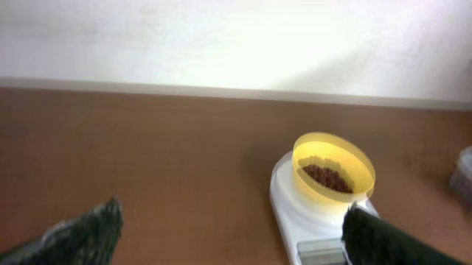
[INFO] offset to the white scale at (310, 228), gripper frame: right: 4.1in, down: 7.6in and forward: 6.6in
